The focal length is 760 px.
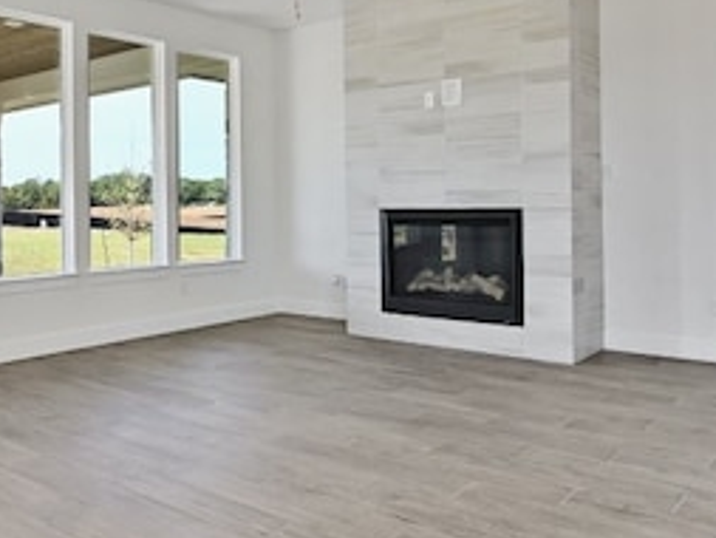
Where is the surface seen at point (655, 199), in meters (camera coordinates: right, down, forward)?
(2.12, -0.55, 6.10)

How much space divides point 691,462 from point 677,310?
252 centimetres

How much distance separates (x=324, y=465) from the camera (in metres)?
3.48

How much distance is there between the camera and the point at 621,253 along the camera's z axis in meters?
6.24

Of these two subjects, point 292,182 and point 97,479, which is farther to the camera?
point 292,182

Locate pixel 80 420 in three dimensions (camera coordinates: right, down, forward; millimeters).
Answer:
(-1519, 817, 3966)

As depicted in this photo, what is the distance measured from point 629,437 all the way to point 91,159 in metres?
4.32

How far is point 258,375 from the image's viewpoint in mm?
5164

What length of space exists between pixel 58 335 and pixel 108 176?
1.46 meters

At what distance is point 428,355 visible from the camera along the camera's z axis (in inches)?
236

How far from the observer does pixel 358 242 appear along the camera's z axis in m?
6.70

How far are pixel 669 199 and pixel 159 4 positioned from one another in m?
4.45

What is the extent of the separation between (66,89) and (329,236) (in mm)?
3103

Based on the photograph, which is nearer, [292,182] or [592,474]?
[592,474]

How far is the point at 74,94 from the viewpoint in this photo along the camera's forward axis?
572 cm

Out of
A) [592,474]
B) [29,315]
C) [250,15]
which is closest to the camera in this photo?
[592,474]

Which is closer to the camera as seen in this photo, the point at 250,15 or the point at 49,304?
the point at 49,304

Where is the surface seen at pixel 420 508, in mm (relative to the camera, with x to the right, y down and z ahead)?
(199, 898, 3077)

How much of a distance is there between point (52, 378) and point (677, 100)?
489 centimetres

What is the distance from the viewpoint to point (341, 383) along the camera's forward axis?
5.02 m

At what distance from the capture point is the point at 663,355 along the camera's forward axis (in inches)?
240

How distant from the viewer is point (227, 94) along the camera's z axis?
7.53 m

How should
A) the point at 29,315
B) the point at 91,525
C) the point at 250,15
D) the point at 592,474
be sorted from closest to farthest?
the point at 91,525 < the point at 592,474 < the point at 29,315 < the point at 250,15
